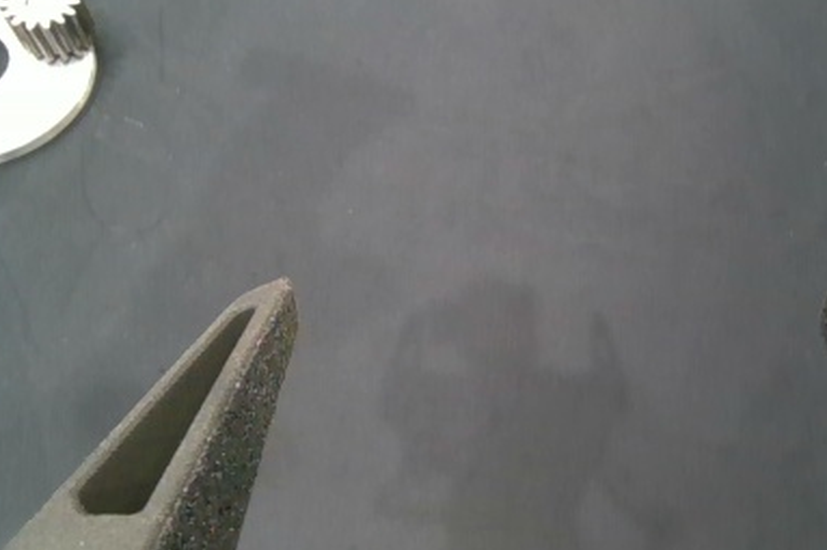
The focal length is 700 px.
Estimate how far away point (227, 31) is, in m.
0.442
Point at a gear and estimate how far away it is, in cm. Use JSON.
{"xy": [42, 7], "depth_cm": 38.9}
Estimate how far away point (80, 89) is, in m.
0.405
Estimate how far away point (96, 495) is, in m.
0.081
